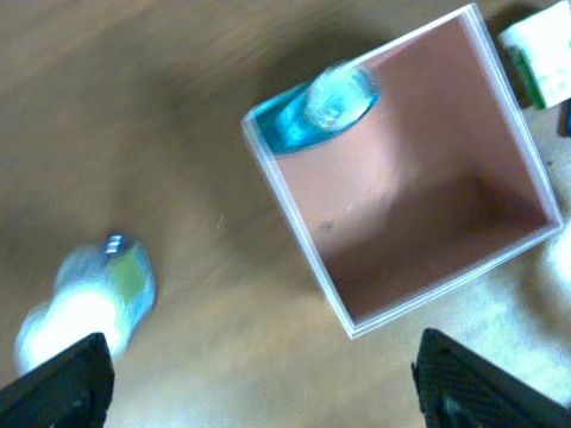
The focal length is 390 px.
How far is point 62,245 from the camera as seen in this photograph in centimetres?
37.1

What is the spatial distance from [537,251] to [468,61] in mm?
222

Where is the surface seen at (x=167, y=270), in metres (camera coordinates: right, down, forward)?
(-0.119, 0.057, 0.382)

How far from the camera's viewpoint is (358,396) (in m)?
0.410

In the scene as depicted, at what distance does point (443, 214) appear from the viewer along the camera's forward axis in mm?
400

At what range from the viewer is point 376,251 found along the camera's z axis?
1.303 feet

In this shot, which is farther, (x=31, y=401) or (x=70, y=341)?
(x=70, y=341)

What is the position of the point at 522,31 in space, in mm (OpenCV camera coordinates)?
(223, -172, 371)

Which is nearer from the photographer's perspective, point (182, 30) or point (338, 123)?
point (338, 123)

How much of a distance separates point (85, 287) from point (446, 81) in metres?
0.355

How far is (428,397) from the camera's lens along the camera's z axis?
0.091 meters

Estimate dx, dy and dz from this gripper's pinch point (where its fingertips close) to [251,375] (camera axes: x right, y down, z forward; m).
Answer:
(-0.030, 0.133, 0.302)

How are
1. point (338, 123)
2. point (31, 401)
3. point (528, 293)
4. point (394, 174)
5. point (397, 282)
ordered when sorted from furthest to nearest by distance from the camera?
point (528, 293), point (394, 174), point (397, 282), point (338, 123), point (31, 401)

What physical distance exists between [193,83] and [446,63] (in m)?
0.236

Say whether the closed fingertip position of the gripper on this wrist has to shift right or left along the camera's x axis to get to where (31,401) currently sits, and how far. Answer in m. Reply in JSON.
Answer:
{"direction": "left", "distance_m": 0.037}

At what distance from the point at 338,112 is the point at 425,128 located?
0.694 ft

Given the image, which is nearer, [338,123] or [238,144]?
[338,123]

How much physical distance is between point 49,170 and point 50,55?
0.111 metres

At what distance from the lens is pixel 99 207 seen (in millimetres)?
372

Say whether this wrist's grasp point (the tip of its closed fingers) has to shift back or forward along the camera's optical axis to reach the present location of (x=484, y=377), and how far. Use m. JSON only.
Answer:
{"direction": "back", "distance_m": 0.025}

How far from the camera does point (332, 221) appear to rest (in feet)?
1.283

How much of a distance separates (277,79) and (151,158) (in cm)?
14.6

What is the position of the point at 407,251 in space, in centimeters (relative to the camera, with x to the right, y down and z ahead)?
(12.4, 3.8, 39.9)

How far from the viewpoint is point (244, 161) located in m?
0.381

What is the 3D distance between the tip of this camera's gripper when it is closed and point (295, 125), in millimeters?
179

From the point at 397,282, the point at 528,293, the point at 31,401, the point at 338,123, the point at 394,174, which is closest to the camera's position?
the point at 31,401

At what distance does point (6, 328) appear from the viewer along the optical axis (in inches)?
14.64
